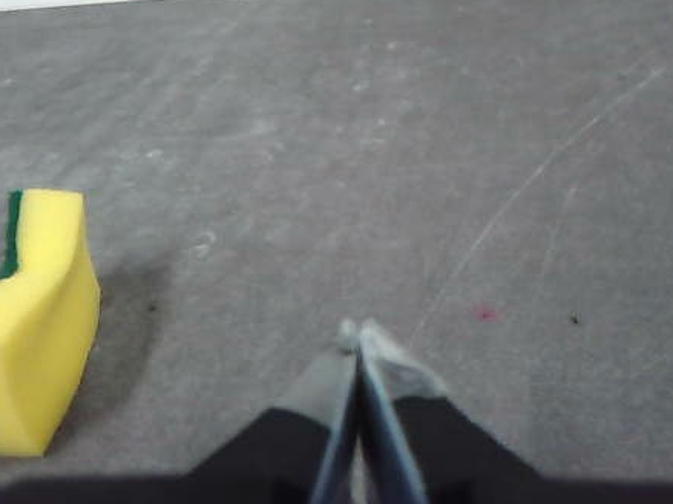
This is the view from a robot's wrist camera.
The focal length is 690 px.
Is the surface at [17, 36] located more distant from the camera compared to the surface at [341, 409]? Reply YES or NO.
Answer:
YES
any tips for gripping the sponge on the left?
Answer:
squeeze gently, it's soft
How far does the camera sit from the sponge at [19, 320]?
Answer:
I'd say 242 millimetres.
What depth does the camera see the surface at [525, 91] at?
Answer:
I'd say 472 millimetres.
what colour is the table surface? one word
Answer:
grey
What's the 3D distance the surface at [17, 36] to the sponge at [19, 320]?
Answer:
approx 601 millimetres
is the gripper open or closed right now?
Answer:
closed, tips together
